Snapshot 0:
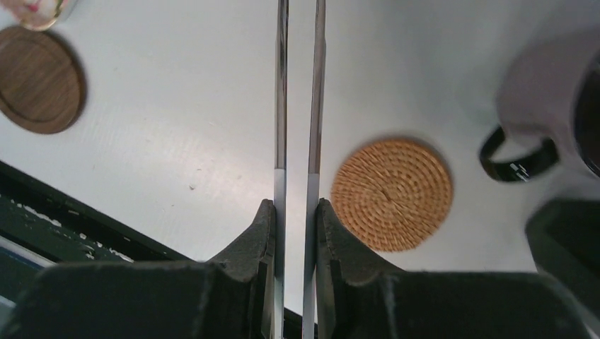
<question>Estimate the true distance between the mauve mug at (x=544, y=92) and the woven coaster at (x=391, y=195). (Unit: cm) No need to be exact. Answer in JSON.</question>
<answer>{"answer_cm": 12}</answer>
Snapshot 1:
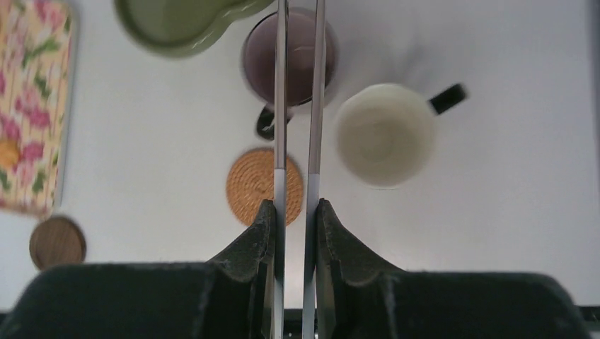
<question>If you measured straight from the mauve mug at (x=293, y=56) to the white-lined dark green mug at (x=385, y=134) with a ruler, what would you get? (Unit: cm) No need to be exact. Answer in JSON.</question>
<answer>{"answer_cm": 17}</answer>
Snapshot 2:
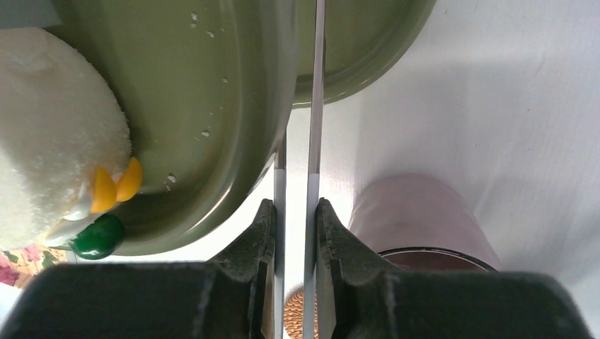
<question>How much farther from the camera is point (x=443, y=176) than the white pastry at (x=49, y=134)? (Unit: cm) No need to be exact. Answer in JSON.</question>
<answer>{"answer_cm": 14}</answer>
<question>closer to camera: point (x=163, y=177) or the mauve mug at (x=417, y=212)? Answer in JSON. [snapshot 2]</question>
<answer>{"answer": "point (x=163, y=177)"}</answer>
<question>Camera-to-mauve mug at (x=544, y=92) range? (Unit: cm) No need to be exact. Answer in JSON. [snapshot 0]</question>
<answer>{"answer_cm": 17}</answer>
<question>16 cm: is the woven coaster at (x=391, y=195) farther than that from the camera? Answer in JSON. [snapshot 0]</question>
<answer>{"answer": true}</answer>
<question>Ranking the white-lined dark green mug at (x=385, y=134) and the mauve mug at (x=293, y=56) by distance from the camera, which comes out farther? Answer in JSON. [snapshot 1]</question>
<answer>{"answer": "mauve mug"}</answer>
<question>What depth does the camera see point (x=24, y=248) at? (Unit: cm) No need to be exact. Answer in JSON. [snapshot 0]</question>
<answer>{"answer_cm": 31}</answer>
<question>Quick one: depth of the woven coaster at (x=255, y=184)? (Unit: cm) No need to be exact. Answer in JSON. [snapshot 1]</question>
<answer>{"answer_cm": 37}</answer>
